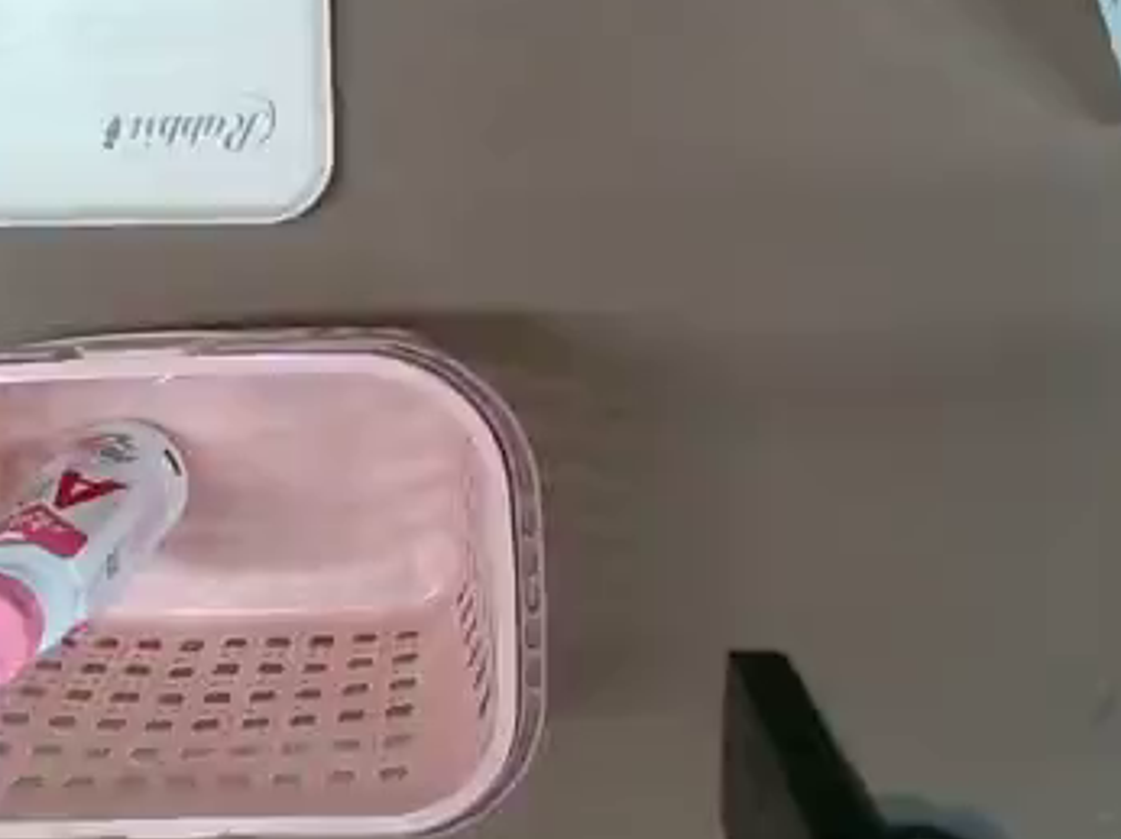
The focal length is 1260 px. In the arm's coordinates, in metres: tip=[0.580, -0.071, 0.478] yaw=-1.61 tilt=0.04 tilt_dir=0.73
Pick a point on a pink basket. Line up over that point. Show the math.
Pink basket: at (267, 817)
Spot straight below the gripper: (453, 264)
Error right in the image: about -0.071 m
Error up in the image: about -0.204 m
Image right, in the arm's axes = (cos(yaw), sin(yaw)) = (cos(-1.61), sin(-1.61)) = (-0.039, -0.999)
Image up, in the arm's axes = (-sin(yaw), cos(yaw)) = (0.999, -0.039)
Move = error right * image right + error up * image up = -0.071 * (-0.039, -0.999) + (-0.204) * (0.999, -0.039) = (-0.201, 0.079) m
New position = tip + move = (0.580, -0.071) + (-0.201, 0.079) = (0.379, 0.008) m
Length of the move = sqrt((-0.201)^2 + 0.079^2) = 0.216 m
Lined up before moving (within 0.02 m)? 0.216 >= 0.02, so no
